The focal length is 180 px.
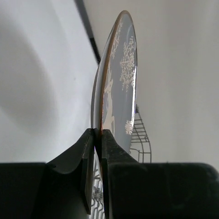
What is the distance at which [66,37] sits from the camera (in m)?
0.384

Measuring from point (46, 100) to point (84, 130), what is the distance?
14.9 centimetres

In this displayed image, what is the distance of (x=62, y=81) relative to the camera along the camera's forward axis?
0.353 meters

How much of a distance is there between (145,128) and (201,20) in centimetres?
43.7

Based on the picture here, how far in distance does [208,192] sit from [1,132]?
234 mm

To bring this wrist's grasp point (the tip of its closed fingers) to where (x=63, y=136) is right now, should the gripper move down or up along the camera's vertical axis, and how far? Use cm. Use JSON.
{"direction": "down", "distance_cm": 3.3}

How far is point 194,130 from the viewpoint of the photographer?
0.742 meters

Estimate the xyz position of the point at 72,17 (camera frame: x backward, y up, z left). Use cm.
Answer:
(-42.2, 21.8, 8.7)

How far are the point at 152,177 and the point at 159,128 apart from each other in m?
0.754

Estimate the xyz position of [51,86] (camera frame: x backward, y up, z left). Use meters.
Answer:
(-0.316, 0.041, 0.104)

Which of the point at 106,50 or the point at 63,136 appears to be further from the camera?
the point at 63,136

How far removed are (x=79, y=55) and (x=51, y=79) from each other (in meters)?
0.143

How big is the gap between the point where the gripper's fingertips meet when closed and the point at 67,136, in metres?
0.216

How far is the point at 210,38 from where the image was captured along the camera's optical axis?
494mm

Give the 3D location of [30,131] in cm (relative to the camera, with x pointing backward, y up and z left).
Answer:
(-25.8, -3.2, 11.5)

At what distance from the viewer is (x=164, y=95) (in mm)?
641

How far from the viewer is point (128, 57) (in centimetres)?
17.0

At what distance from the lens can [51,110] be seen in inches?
12.17

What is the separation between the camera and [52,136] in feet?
0.998

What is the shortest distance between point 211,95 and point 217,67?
0.352 ft

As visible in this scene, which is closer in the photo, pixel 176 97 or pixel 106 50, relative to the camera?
pixel 106 50

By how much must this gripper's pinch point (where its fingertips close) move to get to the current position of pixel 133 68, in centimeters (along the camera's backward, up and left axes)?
(-3.8, 6.1, -3.4)

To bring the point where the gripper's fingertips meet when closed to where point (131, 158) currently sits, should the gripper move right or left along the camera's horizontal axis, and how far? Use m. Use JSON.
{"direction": "right", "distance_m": 0.020}

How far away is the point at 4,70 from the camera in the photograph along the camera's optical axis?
222 millimetres

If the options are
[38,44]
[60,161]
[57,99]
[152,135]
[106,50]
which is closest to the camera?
[60,161]

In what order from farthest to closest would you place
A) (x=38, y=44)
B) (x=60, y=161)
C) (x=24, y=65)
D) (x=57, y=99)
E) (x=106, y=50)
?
(x=57, y=99), (x=38, y=44), (x=24, y=65), (x=106, y=50), (x=60, y=161)
